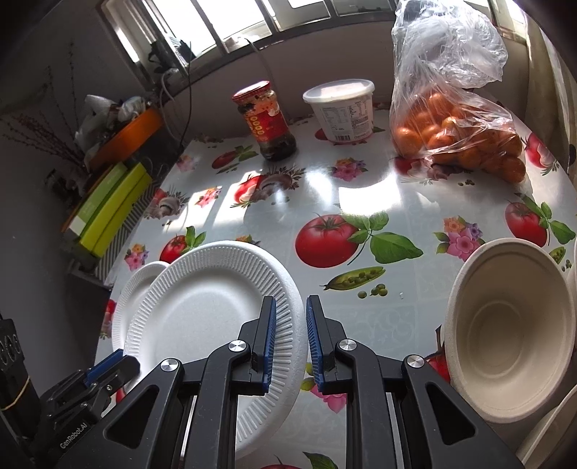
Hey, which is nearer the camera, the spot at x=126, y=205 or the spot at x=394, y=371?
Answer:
spot at x=394, y=371
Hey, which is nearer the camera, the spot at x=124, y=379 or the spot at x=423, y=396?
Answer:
spot at x=423, y=396
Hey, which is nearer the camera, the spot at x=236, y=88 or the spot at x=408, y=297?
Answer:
spot at x=408, y=297
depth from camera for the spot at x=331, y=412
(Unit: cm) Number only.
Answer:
13.3
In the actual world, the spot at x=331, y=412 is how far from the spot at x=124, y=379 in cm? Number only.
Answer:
17.0
